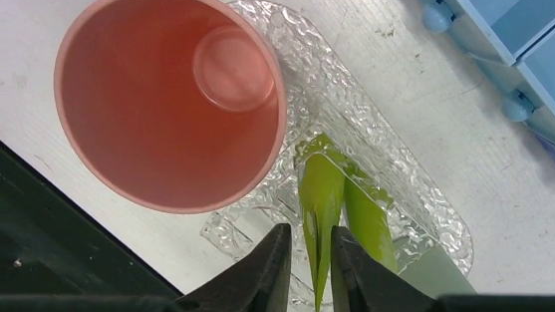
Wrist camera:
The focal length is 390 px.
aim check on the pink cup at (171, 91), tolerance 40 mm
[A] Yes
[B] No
B
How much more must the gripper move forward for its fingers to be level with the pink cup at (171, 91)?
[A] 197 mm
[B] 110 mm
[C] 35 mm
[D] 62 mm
B
